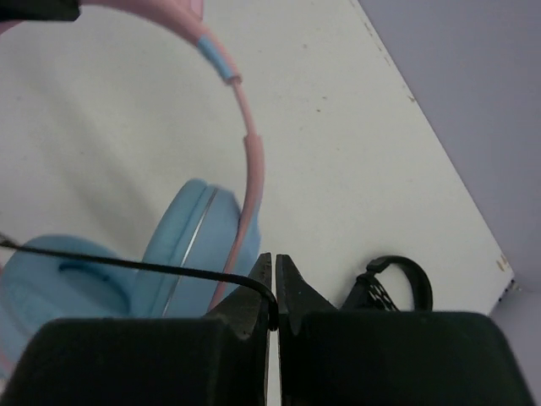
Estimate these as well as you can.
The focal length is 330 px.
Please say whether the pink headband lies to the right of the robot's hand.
no

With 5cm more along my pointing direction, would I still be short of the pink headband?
yes

